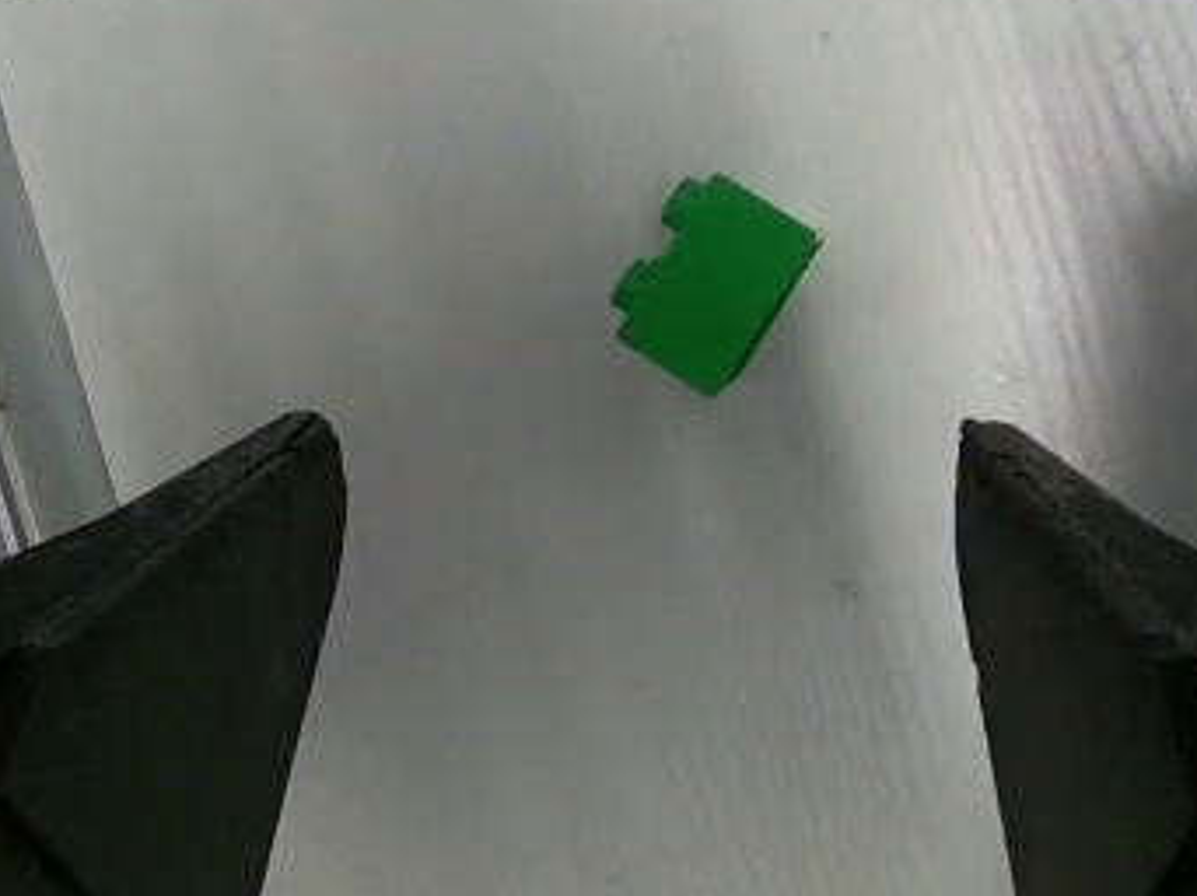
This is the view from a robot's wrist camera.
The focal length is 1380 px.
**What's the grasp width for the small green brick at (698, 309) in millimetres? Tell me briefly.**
Somewhere near 20 millimeters.

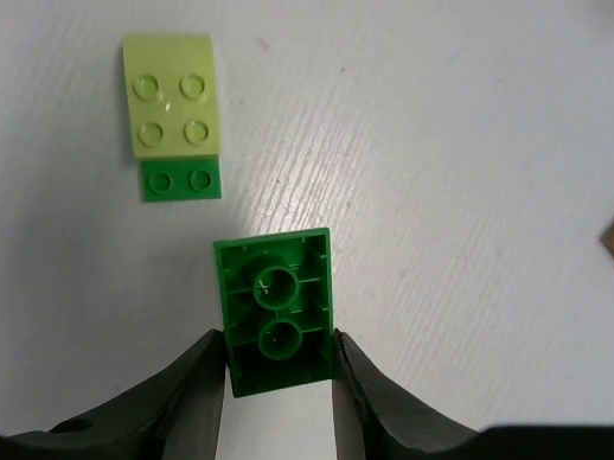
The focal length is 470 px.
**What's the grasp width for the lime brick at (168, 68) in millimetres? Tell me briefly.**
Somewhere near 31 millimeters.

